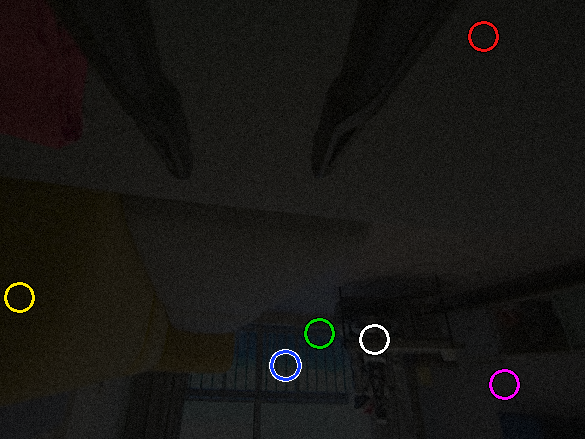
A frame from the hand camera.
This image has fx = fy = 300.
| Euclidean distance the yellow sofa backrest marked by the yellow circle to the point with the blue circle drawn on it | 12.6 feet. |
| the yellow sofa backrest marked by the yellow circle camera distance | 1.4 feet. |
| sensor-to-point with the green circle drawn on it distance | 13.6 feet. |
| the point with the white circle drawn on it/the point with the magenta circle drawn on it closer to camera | The point with the magenta circle drawn on it. |
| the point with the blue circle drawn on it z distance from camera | 12.6 feet. |
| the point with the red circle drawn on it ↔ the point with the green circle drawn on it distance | 14.0 feet. |
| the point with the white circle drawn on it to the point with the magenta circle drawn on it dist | 3.3 feet. |
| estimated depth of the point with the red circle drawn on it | 0.7 feet. |
